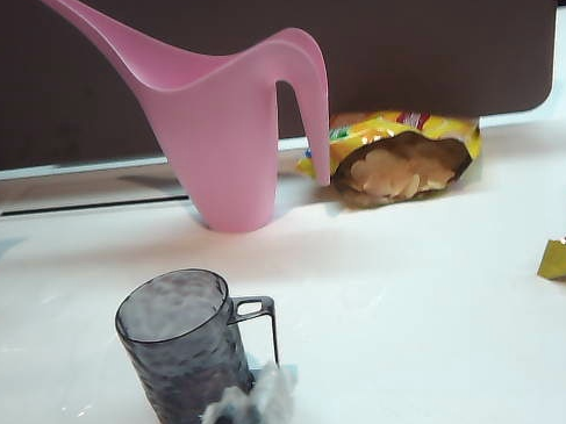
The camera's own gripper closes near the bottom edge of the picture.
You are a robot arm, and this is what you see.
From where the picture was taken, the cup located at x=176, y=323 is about thirty-seven centimetres away.
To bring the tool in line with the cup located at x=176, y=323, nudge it left.
